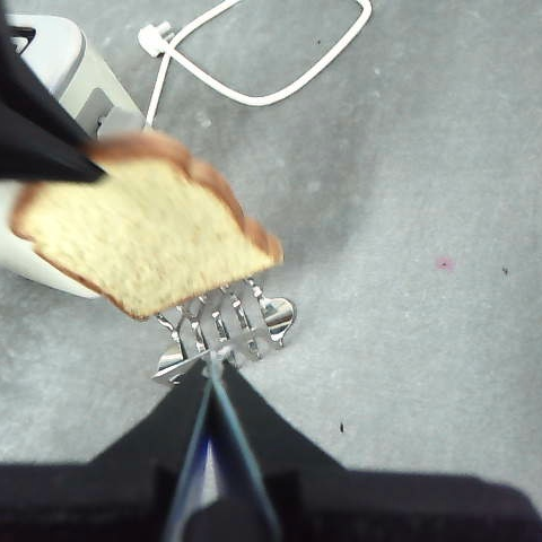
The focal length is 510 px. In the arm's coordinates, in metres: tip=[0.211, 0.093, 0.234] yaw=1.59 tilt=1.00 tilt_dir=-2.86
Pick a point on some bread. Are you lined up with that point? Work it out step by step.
Bread: at (156, 234)
Where the gripper would land, going straight down: (359, 501)
Gap right in the picture ≈ -0.059 m
Gap up in the picture ≈ 0.102 m
Picture right, in the arm's axes = (cos(yaw), sin(yaw)) = (cos(1.59), sin(1.59)) = (-0.019, 1.000)
Picture up, in the arm's axes = (-sin(yaw), cos(yaw)) = (-1.000, -0.019)
Move = gap right * picture right + gap up * picture up = -0.059 * (-0.019, 1.000) + 0.102 * (-1.000, -0.019) = (-0.101, -0.061) m
Goal = tip + move = (0.211, 0.093) + (-0.101, -0.061) = (0.110, 0.032) m
Length of the move = sqrt((-0.101)^2 + (-0.061)^2) = 0.118 m
Lined up (within 0.02 m)? 0.118 >= 0.02, so no
